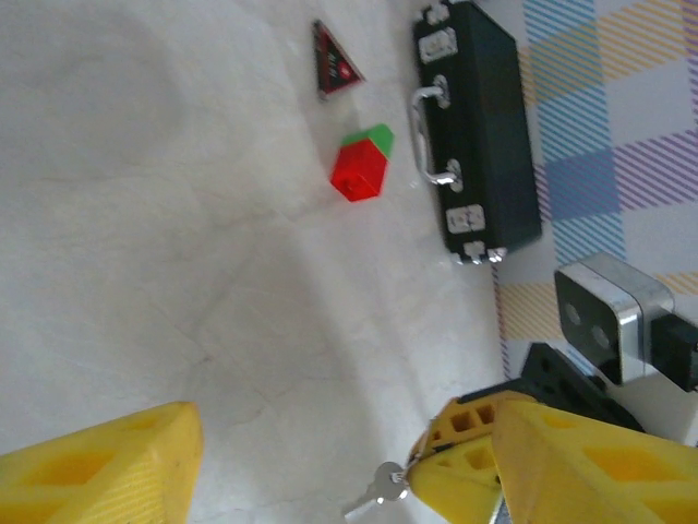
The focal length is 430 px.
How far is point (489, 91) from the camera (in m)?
0.488
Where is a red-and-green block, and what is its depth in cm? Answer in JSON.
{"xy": [360, 169], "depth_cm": 34.2}
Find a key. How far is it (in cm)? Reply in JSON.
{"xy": [388, 486], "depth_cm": 20.1}
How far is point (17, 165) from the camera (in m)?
0.190
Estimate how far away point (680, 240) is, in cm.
54.3
